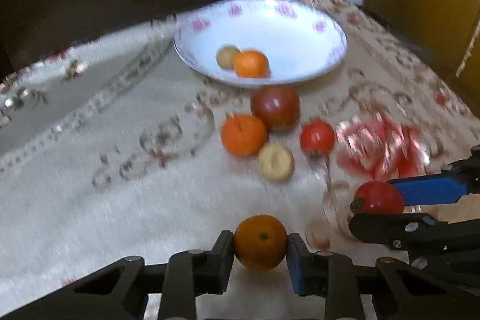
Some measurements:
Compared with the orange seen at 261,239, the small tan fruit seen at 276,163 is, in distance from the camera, farther.
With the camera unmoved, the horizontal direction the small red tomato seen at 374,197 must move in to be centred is left.
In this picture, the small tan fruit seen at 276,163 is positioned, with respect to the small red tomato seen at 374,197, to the left.
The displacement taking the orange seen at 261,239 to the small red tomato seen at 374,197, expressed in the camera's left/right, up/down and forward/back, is 66mm right, 19mm up and 18mm forward.
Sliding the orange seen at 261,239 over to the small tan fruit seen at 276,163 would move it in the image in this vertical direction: up.
